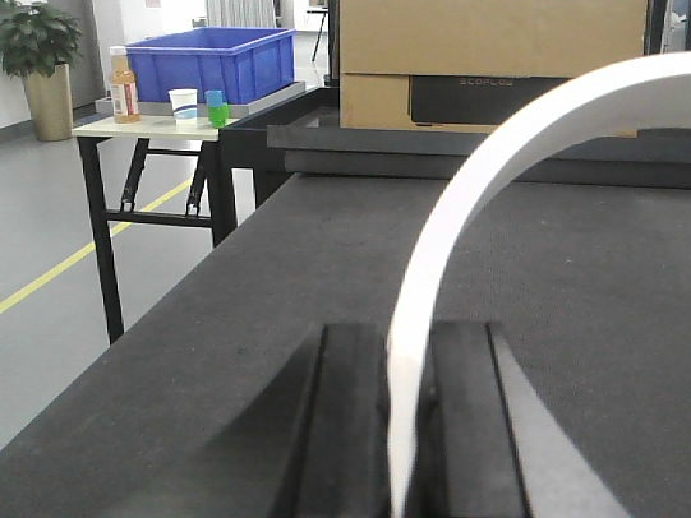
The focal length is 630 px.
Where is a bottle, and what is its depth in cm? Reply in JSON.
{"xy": [124, 83], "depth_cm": 148.3}
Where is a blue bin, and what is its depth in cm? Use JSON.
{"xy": [216, 61], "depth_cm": 154.9}
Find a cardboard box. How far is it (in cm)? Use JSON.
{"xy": [492, 59], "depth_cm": 94.2}
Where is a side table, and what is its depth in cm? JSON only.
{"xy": [139, 130], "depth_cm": 146.7}
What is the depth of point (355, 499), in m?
0.070
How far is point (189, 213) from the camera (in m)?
1.603
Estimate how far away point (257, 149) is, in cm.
141.0
